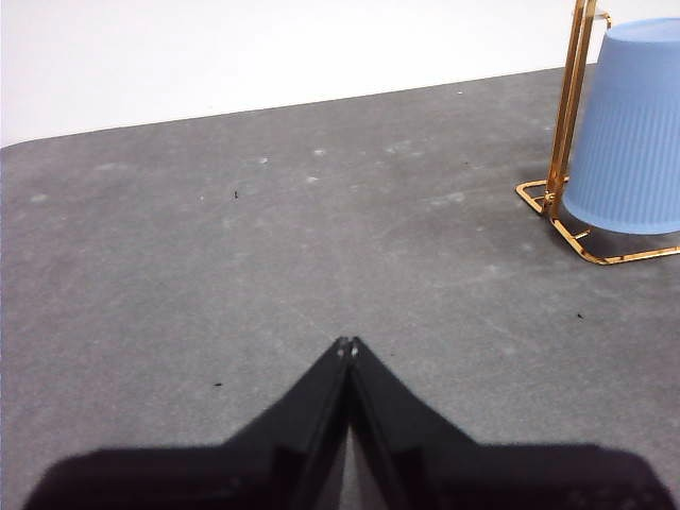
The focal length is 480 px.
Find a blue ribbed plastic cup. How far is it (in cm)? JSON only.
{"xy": [624, 174], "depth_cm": 28.0}
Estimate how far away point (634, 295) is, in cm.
30.3
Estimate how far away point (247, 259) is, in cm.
37.4
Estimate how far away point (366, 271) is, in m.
0.349
